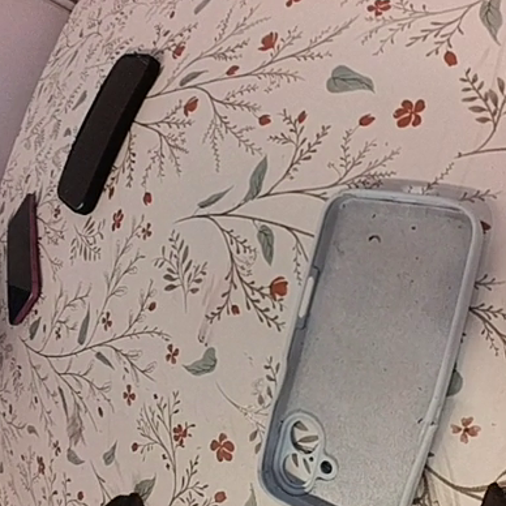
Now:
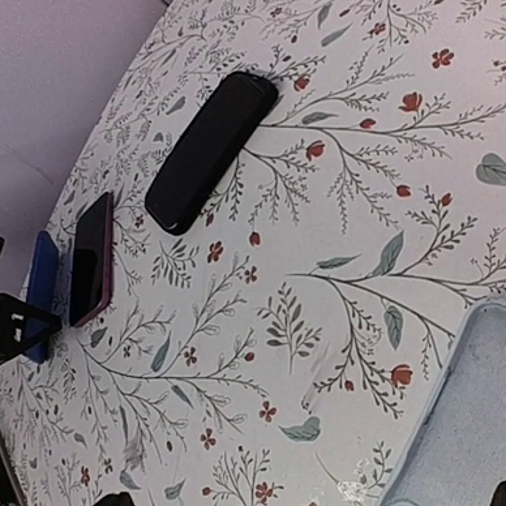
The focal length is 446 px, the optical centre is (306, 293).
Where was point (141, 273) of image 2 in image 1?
[62, 258]
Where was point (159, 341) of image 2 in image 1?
[81, 315]
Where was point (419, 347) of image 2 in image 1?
[290, 257]
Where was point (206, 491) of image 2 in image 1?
[134, 446]
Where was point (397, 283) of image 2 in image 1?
[265, 203]
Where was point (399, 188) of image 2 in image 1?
[261, 118]
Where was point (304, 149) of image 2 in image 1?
[182, 107]
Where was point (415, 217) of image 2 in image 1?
[276, 139]
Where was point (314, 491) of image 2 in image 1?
[221, 421]
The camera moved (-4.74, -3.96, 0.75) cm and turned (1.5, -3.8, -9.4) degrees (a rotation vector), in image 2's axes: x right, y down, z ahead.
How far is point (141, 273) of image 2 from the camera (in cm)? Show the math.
Same point in image 1: (62, 258)
Lens distortion: too large to triangulate
Depth ≈ 37.9 cm
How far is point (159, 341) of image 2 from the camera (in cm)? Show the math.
Same point in image 1: (81, 315)
Lens distortion: too large to triangulate
Depth ≈ 34.0 cm
